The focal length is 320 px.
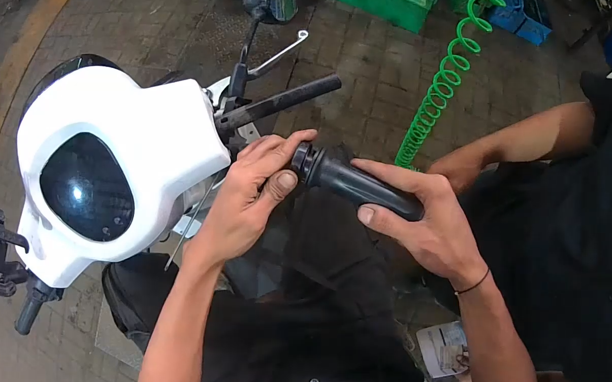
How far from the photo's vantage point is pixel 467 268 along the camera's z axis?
262 millimetres

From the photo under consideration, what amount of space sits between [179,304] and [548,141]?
1.827 feet

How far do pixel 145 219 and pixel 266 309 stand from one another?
269mm

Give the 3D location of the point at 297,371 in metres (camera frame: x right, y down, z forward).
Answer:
(-0.010, 0.262, 0.402)

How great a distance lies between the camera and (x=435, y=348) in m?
0.629

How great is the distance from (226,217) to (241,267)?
75.8cm

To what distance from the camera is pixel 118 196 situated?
31.1 cm

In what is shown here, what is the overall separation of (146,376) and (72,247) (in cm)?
18.2

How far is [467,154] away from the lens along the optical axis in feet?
1.455

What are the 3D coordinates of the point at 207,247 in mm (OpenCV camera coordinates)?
(-98, 57, 302)

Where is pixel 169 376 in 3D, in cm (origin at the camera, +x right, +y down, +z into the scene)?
(-15.1, 20.9, 28.4)

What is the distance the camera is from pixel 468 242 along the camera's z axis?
0.268 m

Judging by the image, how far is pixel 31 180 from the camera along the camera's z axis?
0.266m

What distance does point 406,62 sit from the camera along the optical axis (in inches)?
57.45

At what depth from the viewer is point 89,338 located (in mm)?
1210

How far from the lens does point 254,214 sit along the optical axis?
29.2cm

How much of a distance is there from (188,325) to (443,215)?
28.6 cm

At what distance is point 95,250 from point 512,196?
0.623 m
